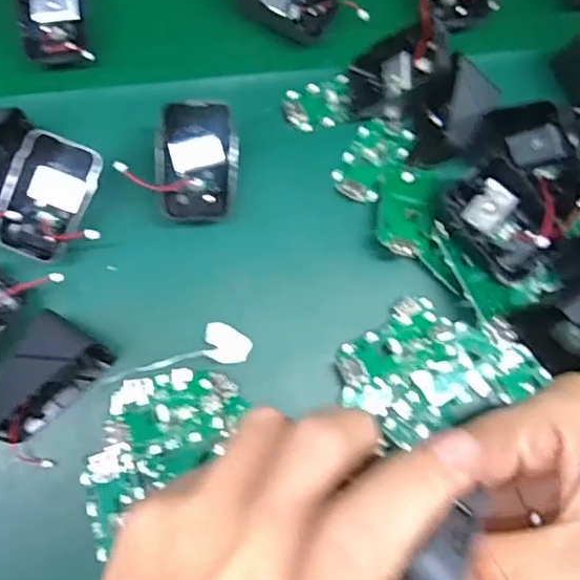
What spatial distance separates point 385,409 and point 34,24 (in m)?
0.327

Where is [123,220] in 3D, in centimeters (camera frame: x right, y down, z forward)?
(-10.4, -4.3, 35.9)

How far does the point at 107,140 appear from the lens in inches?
15.11

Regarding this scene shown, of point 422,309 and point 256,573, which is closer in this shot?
point 256,573

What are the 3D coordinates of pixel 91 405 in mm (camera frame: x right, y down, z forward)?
(-110, 63, 330)

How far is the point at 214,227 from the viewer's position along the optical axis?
14.41 inches

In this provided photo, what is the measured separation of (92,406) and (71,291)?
66mm

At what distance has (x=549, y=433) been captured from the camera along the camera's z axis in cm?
19.5

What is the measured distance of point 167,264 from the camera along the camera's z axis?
0.360m

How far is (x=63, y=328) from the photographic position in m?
0.313

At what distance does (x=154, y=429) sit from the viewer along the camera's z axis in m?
0.328

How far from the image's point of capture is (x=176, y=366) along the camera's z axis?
0.337m

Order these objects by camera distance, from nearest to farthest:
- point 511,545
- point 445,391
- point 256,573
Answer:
point 256,573 → point 511,545 → point 445,391

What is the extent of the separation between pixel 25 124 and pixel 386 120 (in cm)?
22.8

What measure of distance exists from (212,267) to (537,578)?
231 mm

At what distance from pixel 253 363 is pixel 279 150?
134mm

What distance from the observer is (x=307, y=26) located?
0.405m

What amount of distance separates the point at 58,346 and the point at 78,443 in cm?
5.7

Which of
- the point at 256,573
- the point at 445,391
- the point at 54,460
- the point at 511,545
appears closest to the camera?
the point at 256,573

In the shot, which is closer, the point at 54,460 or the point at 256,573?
the point at 256,573

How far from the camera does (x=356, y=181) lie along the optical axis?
38.5cm

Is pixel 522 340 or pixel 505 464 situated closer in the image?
pixel 505 464

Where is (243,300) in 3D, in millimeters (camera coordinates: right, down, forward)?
(-29, 5, 361)
